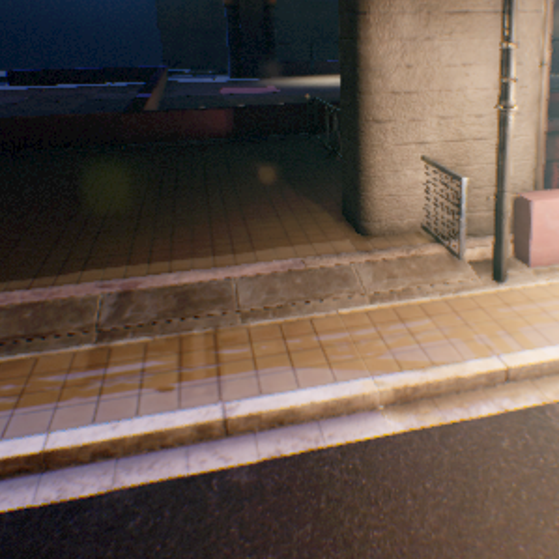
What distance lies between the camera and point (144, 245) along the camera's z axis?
31.4 feet

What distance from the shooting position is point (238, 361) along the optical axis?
667cm

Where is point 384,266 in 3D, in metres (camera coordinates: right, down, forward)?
(1.47, -0.21, 8.21)

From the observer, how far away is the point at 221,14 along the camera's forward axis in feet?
150

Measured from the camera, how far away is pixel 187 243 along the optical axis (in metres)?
9.55

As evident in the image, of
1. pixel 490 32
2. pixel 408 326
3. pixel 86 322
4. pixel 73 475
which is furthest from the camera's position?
pixel 490 32

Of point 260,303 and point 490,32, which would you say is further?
point 490,32

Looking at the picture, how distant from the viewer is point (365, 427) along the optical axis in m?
5.83

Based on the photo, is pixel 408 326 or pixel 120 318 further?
pixel 120 318

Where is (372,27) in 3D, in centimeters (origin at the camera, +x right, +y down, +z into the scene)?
(134, -364, 804)

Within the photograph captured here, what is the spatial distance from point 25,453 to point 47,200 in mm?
7632

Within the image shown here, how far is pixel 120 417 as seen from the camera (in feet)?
19.6

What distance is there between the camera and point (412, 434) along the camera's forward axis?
569cm

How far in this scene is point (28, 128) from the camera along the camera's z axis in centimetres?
1670

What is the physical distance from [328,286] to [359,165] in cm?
220

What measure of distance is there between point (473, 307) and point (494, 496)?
9.33ft

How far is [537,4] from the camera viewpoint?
26.9 feet

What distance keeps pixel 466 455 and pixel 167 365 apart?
3139 mm

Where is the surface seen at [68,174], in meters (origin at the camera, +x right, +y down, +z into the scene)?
(-4.76, -2.50, 14.27)

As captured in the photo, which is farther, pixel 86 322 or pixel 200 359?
pixel 86 322

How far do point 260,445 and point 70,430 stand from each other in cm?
167

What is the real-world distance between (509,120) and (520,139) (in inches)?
90.0

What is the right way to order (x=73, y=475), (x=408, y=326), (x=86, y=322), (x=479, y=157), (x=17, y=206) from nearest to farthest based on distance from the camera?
1. (x=73, y=475)
2. (x=408, y=326)
3. (x=86, y=322)
4. (x=479, y=157)
5. (x=17, y=206)
